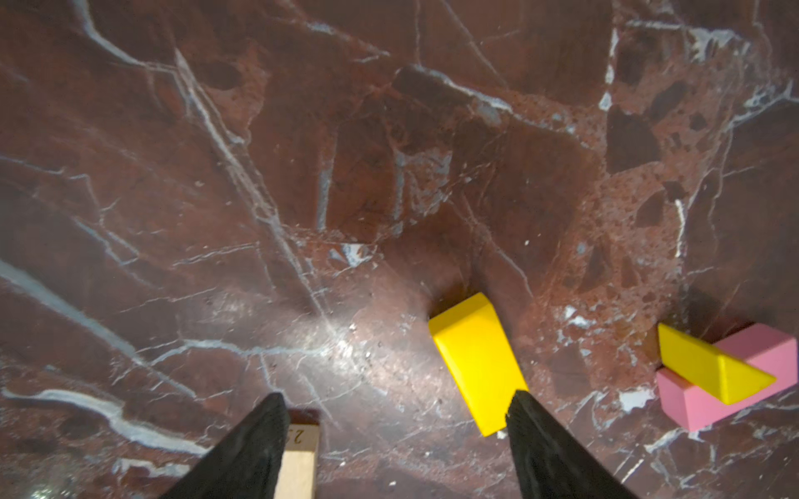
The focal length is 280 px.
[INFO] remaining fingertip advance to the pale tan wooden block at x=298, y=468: 9 mm.
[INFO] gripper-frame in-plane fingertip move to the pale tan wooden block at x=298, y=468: 46 mm to the left and 54 mm down.
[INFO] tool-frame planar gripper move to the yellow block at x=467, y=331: 29 mm to the right and 4 mm up.
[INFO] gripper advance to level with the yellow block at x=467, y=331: 30 mm.
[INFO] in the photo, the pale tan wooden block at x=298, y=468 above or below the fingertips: Below.
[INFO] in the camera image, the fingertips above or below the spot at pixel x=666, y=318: Below.
